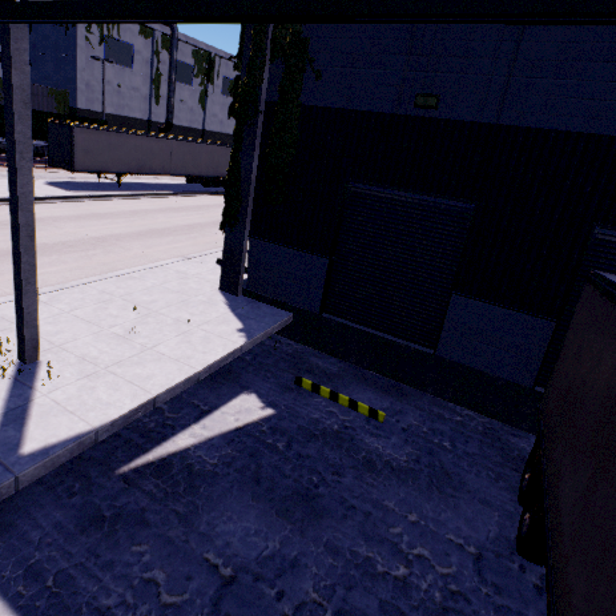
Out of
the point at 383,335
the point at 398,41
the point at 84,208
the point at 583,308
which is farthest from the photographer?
the point at 84,208

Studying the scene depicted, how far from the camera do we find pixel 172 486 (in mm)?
6267

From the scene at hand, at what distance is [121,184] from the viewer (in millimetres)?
29516

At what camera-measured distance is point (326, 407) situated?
30.7ft

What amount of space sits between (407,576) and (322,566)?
1120 millimetres

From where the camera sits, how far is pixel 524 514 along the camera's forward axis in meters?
6.77

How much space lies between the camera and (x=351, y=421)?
29.7ft

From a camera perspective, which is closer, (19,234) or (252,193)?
(19,234)

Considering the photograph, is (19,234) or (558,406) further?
(558,406)

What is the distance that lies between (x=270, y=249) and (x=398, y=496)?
676cm

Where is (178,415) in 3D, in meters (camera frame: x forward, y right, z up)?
(7.93, -2.42, -1.99)

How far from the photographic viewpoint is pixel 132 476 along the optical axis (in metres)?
6.26

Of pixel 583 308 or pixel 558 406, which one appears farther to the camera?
pixel 583 308

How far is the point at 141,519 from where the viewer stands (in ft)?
18.4

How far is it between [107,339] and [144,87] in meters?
51.6

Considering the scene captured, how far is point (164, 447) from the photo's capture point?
23.0 ft

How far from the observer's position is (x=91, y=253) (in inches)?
567

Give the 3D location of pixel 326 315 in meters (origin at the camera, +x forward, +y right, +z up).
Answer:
(11.16, 0.46, -0.18)

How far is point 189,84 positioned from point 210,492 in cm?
6086

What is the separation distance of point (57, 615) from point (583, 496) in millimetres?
5258

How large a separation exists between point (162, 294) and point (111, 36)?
1848 inches

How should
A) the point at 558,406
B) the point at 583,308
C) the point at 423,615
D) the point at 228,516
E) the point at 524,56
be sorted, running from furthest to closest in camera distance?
the point at 524,56 → the point at 583,308 → the point at 558,406 → the point at 228,516 → the point at 423,615

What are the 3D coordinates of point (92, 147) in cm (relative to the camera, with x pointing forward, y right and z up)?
(2537, -1346, 1006)
